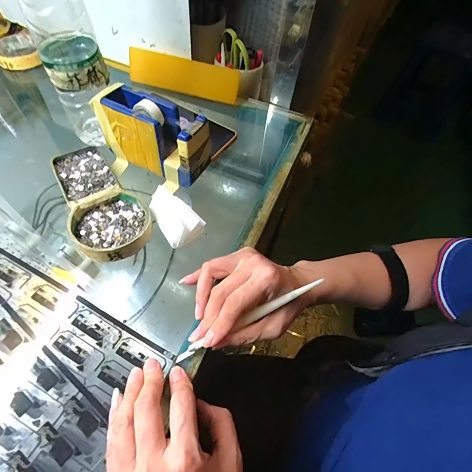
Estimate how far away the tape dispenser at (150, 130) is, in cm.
36.3
